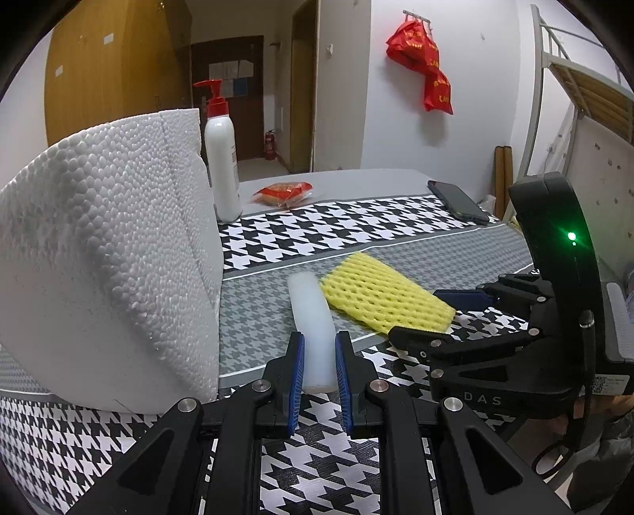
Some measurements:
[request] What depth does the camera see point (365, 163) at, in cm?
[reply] 127.9 cm
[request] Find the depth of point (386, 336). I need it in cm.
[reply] 18.4 cm
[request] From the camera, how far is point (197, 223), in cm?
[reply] 15.2 cm
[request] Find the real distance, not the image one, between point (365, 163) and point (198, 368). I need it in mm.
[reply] 1399 mm
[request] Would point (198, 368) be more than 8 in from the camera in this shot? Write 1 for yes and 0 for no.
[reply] 0
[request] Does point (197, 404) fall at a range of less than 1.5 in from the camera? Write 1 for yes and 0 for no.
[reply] 0
